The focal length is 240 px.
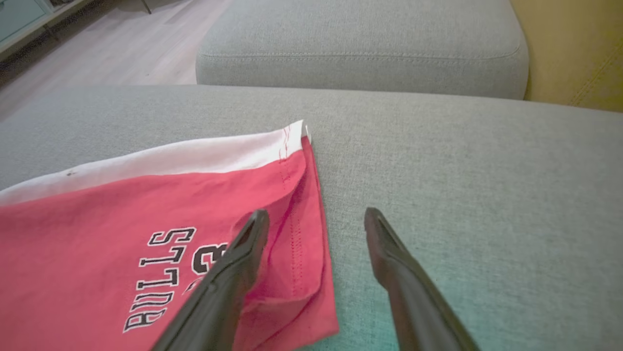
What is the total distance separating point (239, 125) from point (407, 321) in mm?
227

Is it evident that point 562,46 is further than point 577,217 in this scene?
Yes

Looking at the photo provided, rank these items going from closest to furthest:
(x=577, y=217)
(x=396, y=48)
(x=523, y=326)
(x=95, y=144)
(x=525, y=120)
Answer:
1. (x=523, y=326)
2. (x=577, y=217)
3. (x=525, y=120)
4. (x=95, y=144)
5. (x=396, y=48)

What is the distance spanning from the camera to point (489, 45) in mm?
357

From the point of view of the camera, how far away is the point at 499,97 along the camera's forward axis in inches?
14.35

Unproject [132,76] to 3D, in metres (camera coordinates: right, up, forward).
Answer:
(-0.873, 0.477, 1.148)

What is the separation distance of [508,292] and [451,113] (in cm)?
15.8

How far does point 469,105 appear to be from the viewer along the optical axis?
9.17 inches

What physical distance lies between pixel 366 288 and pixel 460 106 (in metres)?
0.194

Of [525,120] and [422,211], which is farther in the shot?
[525,120]

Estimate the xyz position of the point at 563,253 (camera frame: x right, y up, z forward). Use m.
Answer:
(0.149, -0.046, 0.140)

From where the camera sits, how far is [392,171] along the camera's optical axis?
0.190m

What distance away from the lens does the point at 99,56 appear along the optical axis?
1.345 meters

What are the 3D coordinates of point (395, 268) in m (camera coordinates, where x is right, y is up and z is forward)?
(0.027, -0.030, 0.080)

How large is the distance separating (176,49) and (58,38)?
127.0 cm

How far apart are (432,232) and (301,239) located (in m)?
0.085

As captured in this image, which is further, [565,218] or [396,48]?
[396,48]

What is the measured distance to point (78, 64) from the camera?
1331mm

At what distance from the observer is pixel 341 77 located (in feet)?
1.268

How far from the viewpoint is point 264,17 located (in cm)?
44.7

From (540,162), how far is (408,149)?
97mm

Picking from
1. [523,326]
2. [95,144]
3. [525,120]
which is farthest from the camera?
[95,144]

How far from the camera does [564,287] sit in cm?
12.9
